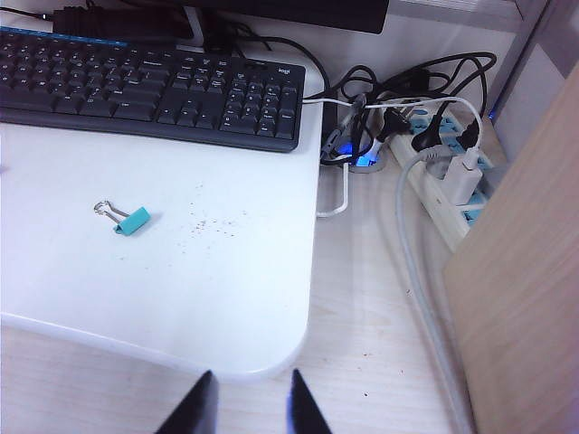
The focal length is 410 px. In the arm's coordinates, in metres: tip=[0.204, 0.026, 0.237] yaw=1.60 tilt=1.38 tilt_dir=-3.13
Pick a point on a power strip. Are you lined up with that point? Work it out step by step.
Power strip: at (453, 221)
Spot straight below the gripper: below the image
Error right in the image ≈ 0.188 m
Error up in the image ≈ 0.273 m
Image right, in the arm's axes = (cos(yaw), sin(yaw)) = (cos(1.60), sin(1.60)) = (-0.029, 1.000)
Image up, in the arm's axes = (-sin(yaw), cos(yaw)) = (-1.000, -0.029)
Move = error right · image right + error up · image up = 0.188 · (-0.029, 1.000) + 0.273 · (-1.000, -0.029) = (-0.278, 0.180) m
New position = tip + move = (0.204, 0.026) + (-0.278, 0.180) = (-0.074, 0.206) m
Distance to move = √((-0.278)² + 0.180²) = 0.331 m
Lined up (within 0.02 m)? 0.331 ≥ 0.02, so no
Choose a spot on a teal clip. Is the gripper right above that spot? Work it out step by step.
Teal clip: at (133, 221)
Spot straight below the gripper: below the image
Error right in the image ≈ -0.112 m
Error up in the image ≈ 0.195 m
Image right, in the arm's axes = (cos(yaw), sin(yaw)) = (cos(1.60), sin(1.60)) = (-0.029, 1.000)
Image up, in the arm's axes = (-sin(yaw), cos(yaw)) = (-1.000, -0.029)
Move = error right · image right + error up · image up = -0.112 · (-0.029, 1.000) + 0.195 · (-1.000, -0.029) = (-0.192, -0.118) m
New position = tip + move = (0.204, 0.026) + (-0.192, -0.118) = (0.012, -0.092) m
Distance to move = √((-0.192)² + (-0.118)²) = 0.225 m
Lined up (within 0.02 m)? 0.225 ≥ 0.02, so no
